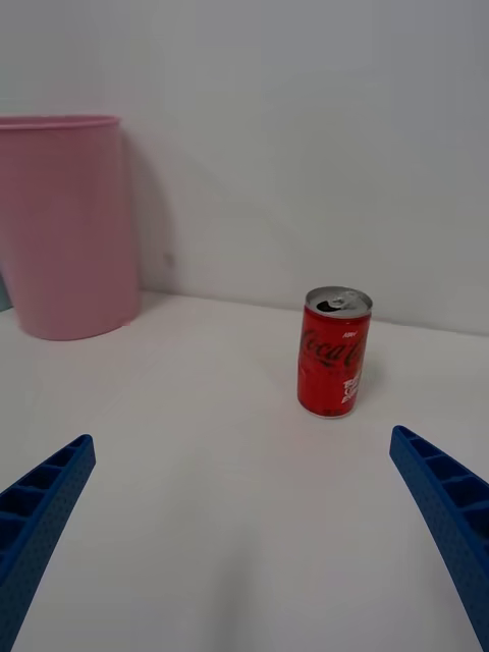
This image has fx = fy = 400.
From this photo, how wide is the can at 334,352?
Options: 0.10 meters | 0.18 meters | 0.35 meters | 0.05 meters
0.05 meters
Tell me how long the can at 334,352 is, end to end.
Options: 0.21 meters | 0.11 meters
0.11 meters
Which has the lower depth value, the can at 334,352 or the pink bin at 66,229?
Options: the pink bin | the can
the can
